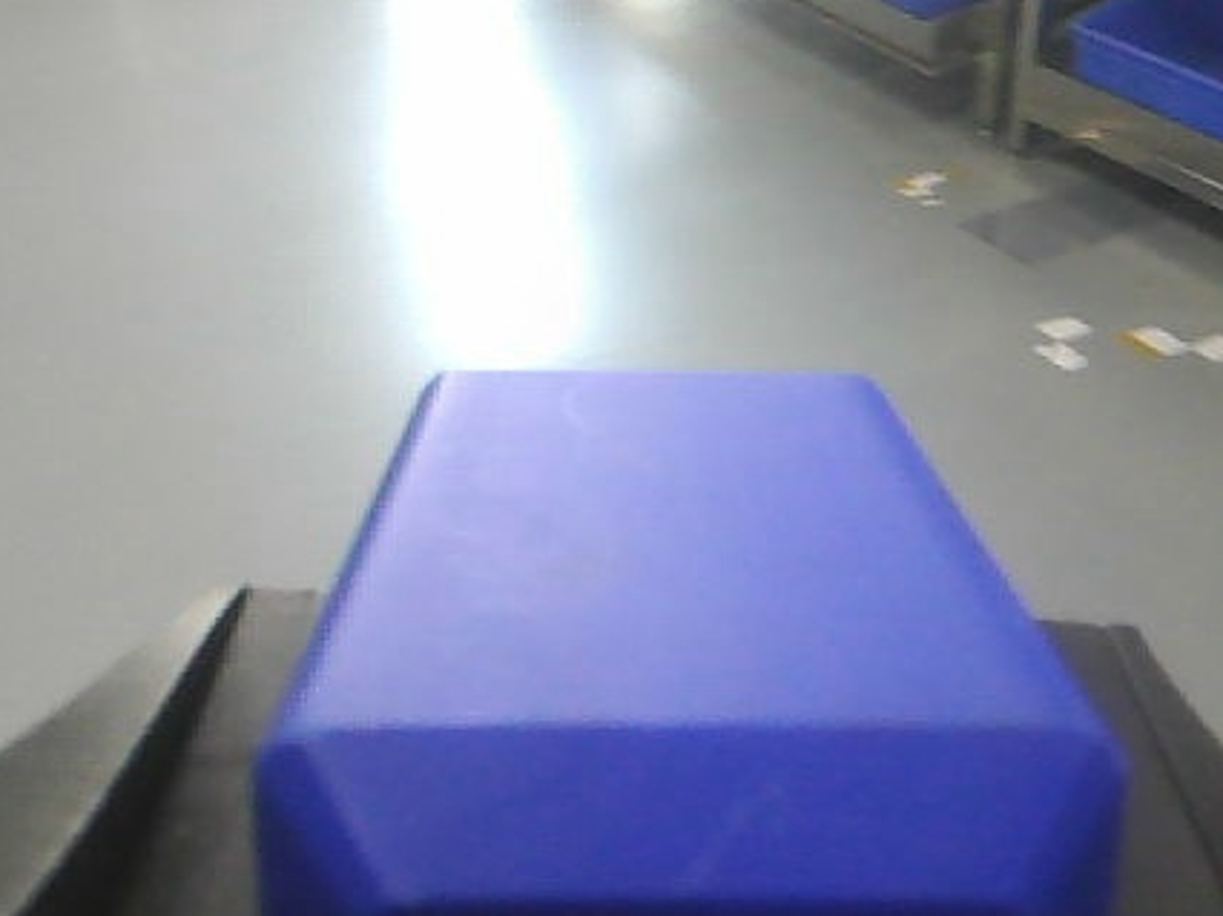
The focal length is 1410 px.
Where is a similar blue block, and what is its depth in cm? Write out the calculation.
Location: (690, 779)
Edge pixels: (259, 762), (1121, 762)
Size in pixels = 1121 − 259 = 862 px
True size ≈ 4.4 cm
Depth = focal length × true size ÷ size in pixels = 1410 × 4.4 ÷ 862 = 7.2 cm
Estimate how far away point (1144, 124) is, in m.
2.264
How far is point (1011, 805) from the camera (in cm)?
6.9
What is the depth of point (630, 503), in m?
0.096
